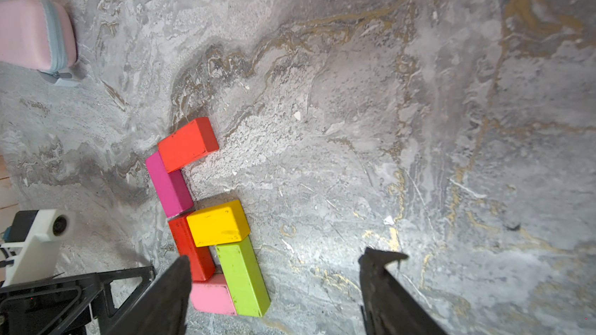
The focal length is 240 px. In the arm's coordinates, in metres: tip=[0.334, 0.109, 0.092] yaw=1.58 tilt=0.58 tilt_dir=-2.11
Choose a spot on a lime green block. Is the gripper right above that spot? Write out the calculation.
Lime green block: pixel (247, 288)
Going straight down, the gripper lands at: (336, 194)
Error right in the picture ~ -0.069 m
Error up in the picture ~ -0.090 m
Picture right, in the arm's axes = (cos(yaw), sin(yaw)) = (cos(1.58), sin(1.58)) = (-0.009, 1.000)
Picture up, in the arm's axes = (-sin(yaw), cos(yaw)) = (-1.000, -0.009)
Move = error right * picture right + error up * picture up = -0.069 * (-0.009, 1.000) + (-0.090) * (-1.000, -0.009) = (0.091, -0.068) m
Target = tip + move = (0.334, 0.109) + (0.091, -0.068) = (0.425, 0.041) m
Distance to move = sqrt(0.091**2 + (-0.068)**2) = 0.114 m
Lined up (within 0.02 m)? 0.114 >= 0.02, so no
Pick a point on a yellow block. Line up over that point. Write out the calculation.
Yellow block: pixel (219, 224)
Going straight down, the gripper lands at: (336, 194)
Error right in the picture ~ -0.097 m
Error up in the picture ~ -0.043 m
Picture right, in the arm's axes = (cos(yaw), sin(yaw)) = (cos(1.58), sin(1.58)) = (-0.009, 1.000)
Picture up, in the arm's axes = (-sin(yaw), cos(yaw)) = (-1.000, -0.009)
Move = error right * picture right + error up * picture up = -0.097 * (-0.009, 1.000) + (-0.043) * (-1.000, -0.009) = (0.044, -0.097) m
Target = tip + move = (0.334, 0.109) + (0.044, -0.097) = (0.378, 0.012) m
Distance to move = sqrt(0.044**2 + (-0.097)**2) = 0.107 m
Lined up before moving (within 0.02 m)? 0.107 >= 0.02, so no
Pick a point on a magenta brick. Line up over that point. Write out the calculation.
Magenta brick: pixel (169, 182)
Going straight down, the gripper lands at: (336, 194)
Error right in the picture ~ -0.159 m
Error up in the picture ~ -0.018 m (as if seen from straight overhead; perspective puts the point's pixel above the landing spot)
Picture right, in the arm's axes = (cos(yaw), sin(yaw)) = (cos(1.58), sin(1.58)) = (-0.009, 1.000)
Picture up, in the arm's axes = (-sin(yaw), cos(yaw)) = (-1.000, -0.009)
Move = error right * picture right + error up * picture up = -0.159 * (-0.009, 1.000) + (-0.018) * (-1.000, -0.009) = (0.019, -0.159) m
Target = tip + move = (0.334, 0.109) + (0.019, -0.159) = (0.353, -0.050) m
Distance to move = sqrt(0.019**2 + (-0.159)**2) = 0.160 m
Lined up before moving (within 0.02 m)? 0.160 >= 0.02, so no
